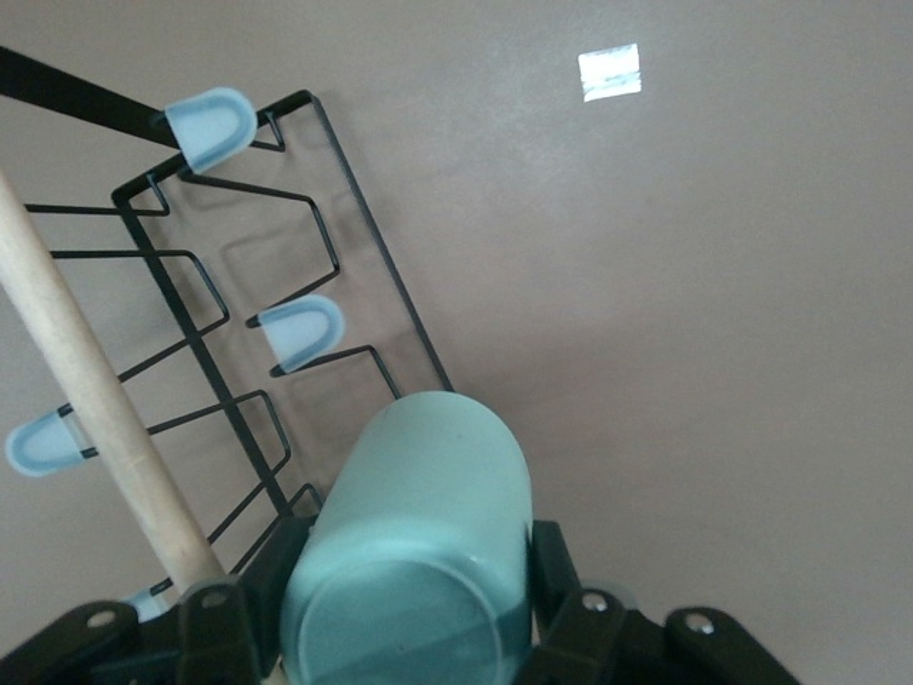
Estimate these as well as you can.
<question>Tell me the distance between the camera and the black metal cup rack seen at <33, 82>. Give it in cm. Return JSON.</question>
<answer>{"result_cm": 16.7}</answer>
